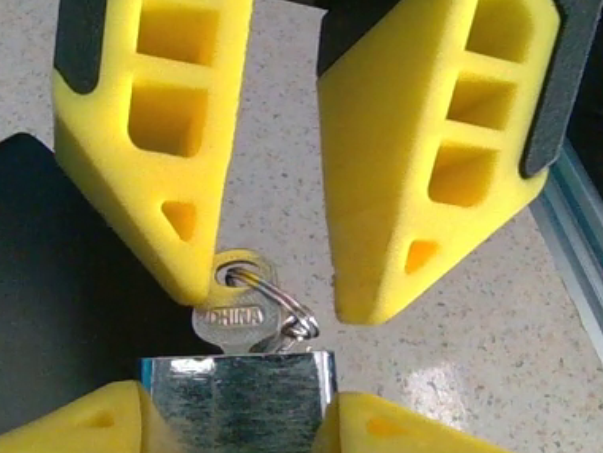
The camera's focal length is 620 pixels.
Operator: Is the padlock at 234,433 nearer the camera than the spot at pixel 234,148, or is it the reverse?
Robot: The padlock at 234,433
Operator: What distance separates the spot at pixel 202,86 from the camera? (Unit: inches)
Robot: Approximately 3.3 in
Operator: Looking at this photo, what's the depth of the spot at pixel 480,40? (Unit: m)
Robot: Approximately 0.105 m
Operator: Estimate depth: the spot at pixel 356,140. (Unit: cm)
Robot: Approximately 11.4 cm
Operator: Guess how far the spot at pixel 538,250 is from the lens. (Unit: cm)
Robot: Approximately 38.3 cm
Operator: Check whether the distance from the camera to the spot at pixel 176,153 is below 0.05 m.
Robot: No
